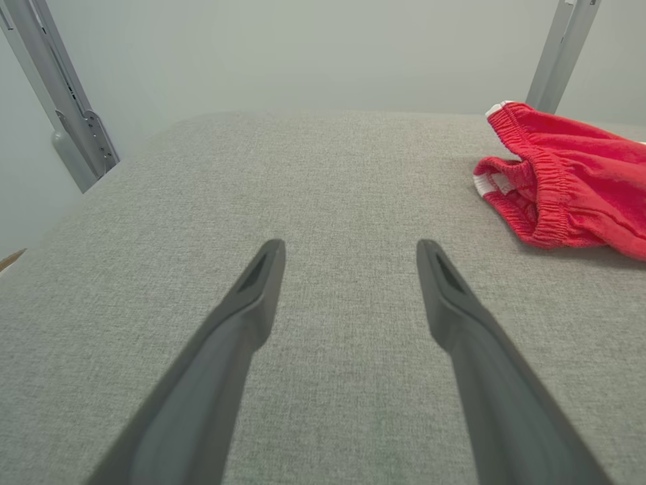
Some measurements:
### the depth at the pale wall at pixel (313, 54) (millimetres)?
Its depth is about 631 mm.

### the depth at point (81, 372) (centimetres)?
18 cm or so.

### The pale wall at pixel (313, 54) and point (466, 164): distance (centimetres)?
About 48 cm.

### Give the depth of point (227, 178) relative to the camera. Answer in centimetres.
29 cm.

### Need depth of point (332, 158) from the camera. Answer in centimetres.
It's roughly 30 cm from the lens.

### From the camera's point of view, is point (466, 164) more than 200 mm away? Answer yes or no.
Yes

